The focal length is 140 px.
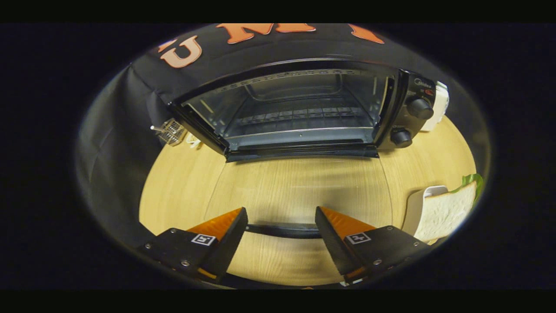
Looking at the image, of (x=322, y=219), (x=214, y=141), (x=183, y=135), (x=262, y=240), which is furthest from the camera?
(x=183, y=135)

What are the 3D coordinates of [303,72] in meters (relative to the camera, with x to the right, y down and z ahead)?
(0.023, -0.107, 0.119)

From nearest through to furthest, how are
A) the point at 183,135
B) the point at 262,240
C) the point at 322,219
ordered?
the point at 322,219
the point at 262,240
the point at 183,135

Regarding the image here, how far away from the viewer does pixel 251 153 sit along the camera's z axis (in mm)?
277

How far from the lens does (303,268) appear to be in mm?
146

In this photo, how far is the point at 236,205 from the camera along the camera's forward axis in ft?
0.780

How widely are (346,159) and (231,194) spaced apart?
0.741 ft

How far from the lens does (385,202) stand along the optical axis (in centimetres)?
16.8

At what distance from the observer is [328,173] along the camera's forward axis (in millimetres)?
227

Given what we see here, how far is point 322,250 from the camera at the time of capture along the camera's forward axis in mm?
156

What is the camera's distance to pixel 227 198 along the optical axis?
0.832ft

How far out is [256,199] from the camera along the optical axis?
0.236 m

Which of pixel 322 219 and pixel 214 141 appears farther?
pixel 214 141

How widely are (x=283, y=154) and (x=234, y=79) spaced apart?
170mm

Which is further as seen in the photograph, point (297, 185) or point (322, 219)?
point (297, 185)

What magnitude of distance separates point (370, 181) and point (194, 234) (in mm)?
239

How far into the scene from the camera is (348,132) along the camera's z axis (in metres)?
0.217

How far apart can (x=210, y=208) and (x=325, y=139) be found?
0.877 feet

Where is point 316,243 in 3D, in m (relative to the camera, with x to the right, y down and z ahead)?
(0.049, 0.130, 0.165)

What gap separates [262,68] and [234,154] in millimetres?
205

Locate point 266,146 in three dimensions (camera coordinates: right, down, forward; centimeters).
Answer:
(-2.8, -3.5, 26.8)

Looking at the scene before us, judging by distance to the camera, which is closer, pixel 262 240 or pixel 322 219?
pixel 322 219

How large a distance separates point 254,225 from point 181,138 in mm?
562
